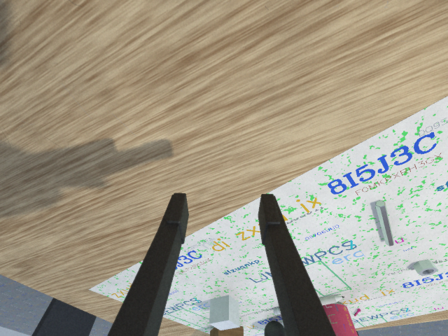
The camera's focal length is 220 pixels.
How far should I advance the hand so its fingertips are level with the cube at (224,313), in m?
approximately 0.05 m
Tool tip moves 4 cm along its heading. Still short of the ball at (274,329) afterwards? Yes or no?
yes
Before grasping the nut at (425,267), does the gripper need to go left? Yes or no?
no
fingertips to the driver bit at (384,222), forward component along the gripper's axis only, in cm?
approximately 7 cm
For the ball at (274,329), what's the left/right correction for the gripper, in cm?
right: 9 cm
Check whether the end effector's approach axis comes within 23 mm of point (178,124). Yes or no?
no
